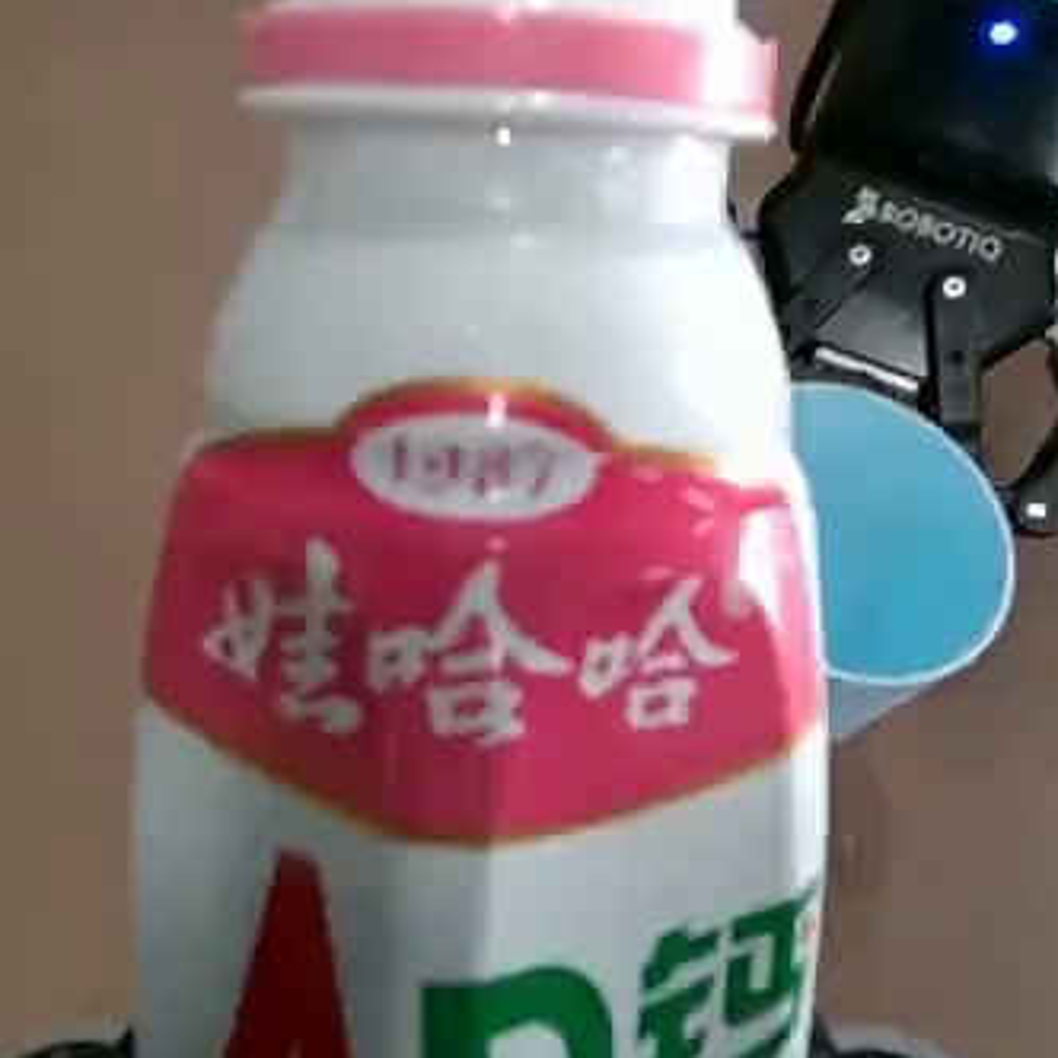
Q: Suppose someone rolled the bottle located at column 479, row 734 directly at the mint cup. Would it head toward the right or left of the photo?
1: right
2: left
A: 1: right
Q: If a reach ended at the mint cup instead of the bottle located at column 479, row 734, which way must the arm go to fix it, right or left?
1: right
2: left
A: 2: left
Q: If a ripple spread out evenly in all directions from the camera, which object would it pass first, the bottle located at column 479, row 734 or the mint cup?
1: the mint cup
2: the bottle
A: 2: the bottle
